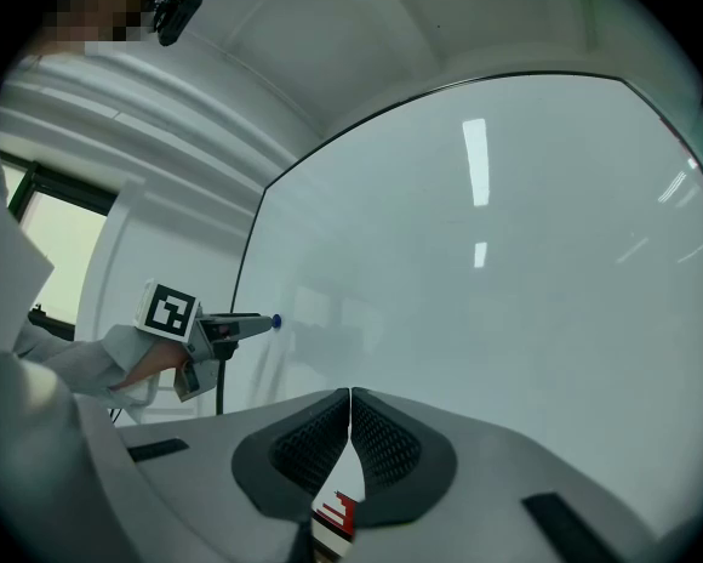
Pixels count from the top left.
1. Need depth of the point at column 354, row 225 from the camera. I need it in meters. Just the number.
0.309
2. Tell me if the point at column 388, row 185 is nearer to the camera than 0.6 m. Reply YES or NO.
YES
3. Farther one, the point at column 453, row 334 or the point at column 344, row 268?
point at column 344, row 268
